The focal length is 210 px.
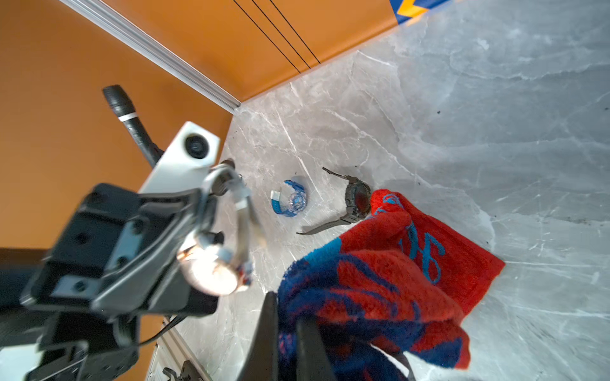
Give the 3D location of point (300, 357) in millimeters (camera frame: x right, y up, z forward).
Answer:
(1, -47, 63)

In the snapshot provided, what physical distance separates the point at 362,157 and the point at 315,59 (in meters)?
0.338

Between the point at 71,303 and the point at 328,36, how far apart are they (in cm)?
57.9

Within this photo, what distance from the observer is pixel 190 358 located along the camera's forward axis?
0.528 meters

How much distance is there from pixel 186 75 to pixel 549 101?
0.852 m

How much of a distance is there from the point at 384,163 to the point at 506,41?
0.207m

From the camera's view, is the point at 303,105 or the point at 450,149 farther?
the point at 303,105

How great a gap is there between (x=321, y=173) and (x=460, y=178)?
0.732ft

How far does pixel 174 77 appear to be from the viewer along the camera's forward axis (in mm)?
704

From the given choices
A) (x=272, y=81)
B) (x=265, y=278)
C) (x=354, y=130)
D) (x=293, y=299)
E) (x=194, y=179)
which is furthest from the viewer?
(x=272, y=81)

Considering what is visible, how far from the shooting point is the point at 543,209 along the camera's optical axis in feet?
0.703

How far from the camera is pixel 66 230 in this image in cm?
12.6

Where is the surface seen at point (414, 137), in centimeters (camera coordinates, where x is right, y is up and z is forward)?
(17.7, 7.0, 32.5)

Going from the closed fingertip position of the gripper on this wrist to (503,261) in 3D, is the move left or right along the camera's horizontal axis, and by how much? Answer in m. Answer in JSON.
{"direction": "right", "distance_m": 0.211}

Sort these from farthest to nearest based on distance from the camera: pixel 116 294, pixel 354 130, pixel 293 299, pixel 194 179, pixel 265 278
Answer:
1. pixel 265 278
2. pixel 354 130
3. pixel 194 179
4. pixel 116 294
5. pixel 293 299

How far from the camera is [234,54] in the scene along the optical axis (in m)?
0.618

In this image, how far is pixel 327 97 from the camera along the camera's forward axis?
0.487 metres

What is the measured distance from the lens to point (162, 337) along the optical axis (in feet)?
2.153

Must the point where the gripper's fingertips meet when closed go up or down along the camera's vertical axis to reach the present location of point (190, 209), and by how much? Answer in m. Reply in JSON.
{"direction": "up", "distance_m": 0.040}

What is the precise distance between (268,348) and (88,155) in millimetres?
745

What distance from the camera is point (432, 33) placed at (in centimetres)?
35.8

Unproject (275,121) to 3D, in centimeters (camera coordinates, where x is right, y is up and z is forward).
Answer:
(-6.6, 17.0, 60.4)

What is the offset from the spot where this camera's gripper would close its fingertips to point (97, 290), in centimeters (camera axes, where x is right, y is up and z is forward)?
(-11.2, -0.4, 2.3)

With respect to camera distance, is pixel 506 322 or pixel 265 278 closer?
pixel 506 322

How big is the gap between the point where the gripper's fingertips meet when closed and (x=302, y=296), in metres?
0.016

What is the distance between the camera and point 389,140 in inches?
13.77
